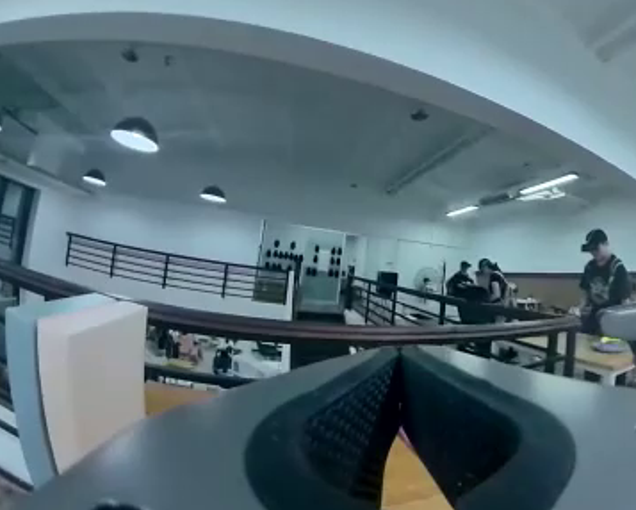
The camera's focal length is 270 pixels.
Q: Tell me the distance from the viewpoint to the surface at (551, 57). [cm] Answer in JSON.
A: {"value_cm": 117.5}
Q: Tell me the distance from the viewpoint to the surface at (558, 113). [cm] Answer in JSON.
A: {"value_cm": 112.8}
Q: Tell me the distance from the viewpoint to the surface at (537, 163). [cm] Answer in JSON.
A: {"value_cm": 342.4}
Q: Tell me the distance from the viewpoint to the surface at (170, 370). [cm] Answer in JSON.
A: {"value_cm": 94.9}
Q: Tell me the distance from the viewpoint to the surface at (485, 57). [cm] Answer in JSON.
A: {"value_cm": 107.7}
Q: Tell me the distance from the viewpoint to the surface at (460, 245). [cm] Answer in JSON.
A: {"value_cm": 552.8}
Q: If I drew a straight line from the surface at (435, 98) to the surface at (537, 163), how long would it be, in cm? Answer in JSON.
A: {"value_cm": 390.7}
